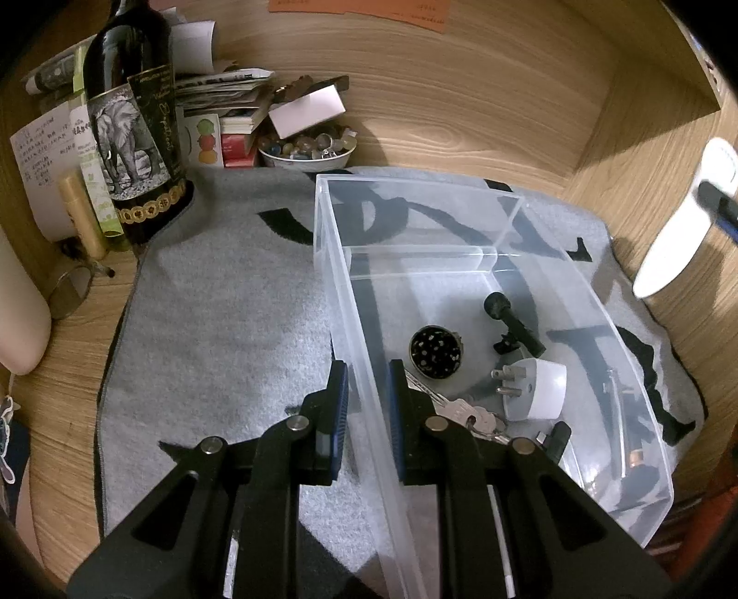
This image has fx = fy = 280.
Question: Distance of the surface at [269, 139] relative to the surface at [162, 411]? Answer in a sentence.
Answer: The surface at [269, 139] lies at a distance from the surface at [162, 411] of about 258 mm.

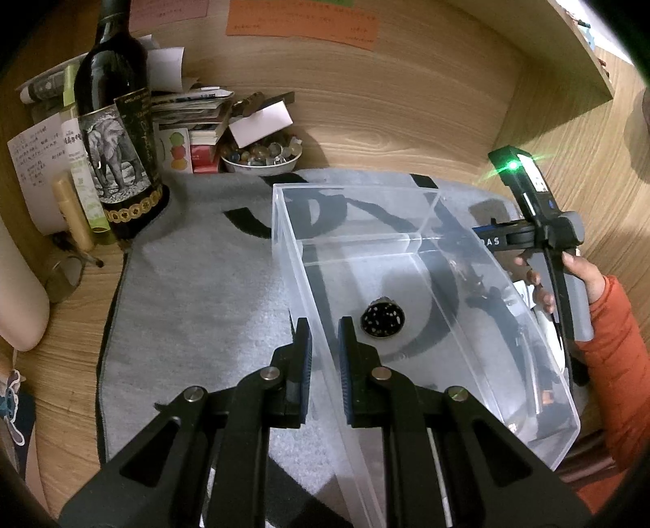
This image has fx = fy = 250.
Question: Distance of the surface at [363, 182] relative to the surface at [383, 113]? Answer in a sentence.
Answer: The surface at [363, 182] lies at a distance from the surface at [383, 113] of about 129 mm.

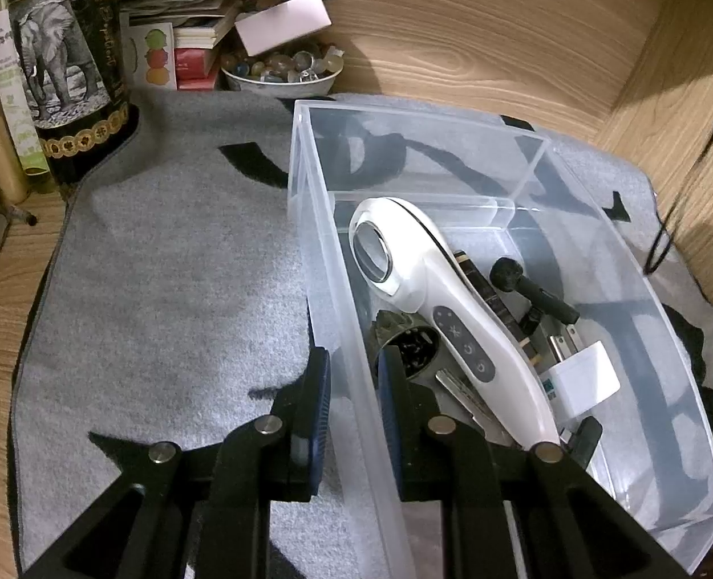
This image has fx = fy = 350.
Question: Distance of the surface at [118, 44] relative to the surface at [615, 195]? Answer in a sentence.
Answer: The surface at [118, 44] lies at a distance from the surface at [615, 195] of about 492 mm.

